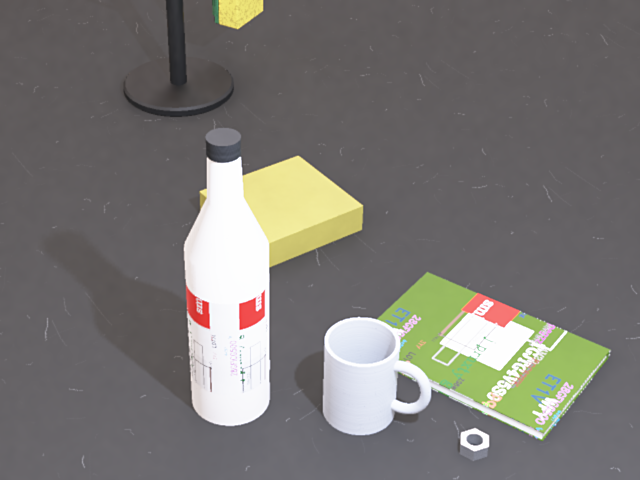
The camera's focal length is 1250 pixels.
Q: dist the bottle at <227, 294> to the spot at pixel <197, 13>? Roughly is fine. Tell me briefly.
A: 0.9 m
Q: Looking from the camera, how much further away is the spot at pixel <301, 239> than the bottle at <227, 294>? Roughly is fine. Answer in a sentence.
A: It's 0.3 m farther away.
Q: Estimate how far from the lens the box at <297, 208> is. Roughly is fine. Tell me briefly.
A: Roughly 1.4 m.
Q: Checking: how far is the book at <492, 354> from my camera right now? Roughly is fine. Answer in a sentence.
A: Its depth is about 1.3 m.
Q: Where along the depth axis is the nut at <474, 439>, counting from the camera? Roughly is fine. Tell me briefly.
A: Roughly 1.2 m from the viewpoint.
